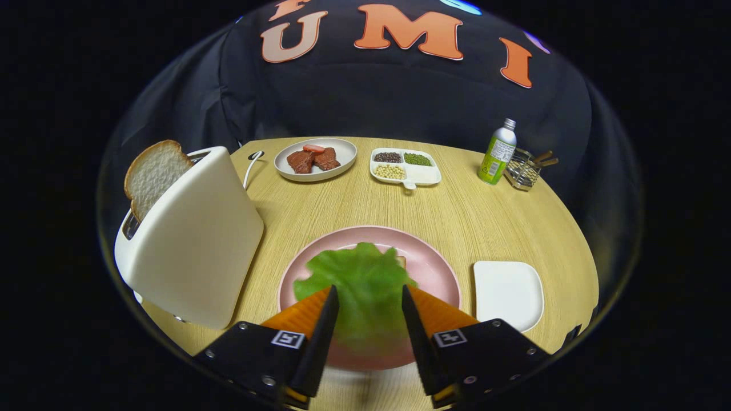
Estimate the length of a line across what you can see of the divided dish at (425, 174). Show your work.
Actual span ≈ 16.4 cm
Edge pixels: (369, 165), (440, 172)
Span in the image = sqrt((440 - 369)^2 + (172 - 165)^2) = 71 px
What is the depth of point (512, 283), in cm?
19.5
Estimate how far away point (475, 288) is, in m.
0.203
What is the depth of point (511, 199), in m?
0.366
